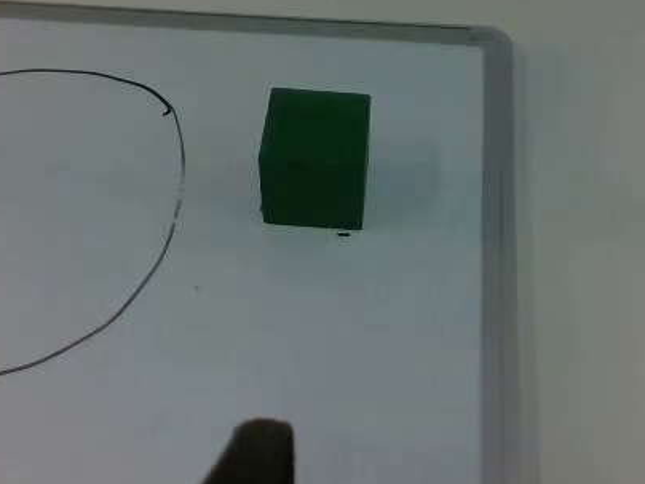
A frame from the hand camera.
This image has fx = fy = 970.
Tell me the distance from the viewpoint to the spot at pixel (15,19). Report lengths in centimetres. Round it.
61
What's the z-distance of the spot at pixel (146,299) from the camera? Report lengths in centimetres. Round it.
46
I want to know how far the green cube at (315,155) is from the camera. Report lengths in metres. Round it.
0.45
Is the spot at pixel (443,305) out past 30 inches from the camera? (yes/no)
No.
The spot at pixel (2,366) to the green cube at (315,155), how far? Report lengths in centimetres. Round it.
17
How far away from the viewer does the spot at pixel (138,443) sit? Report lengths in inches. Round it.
16
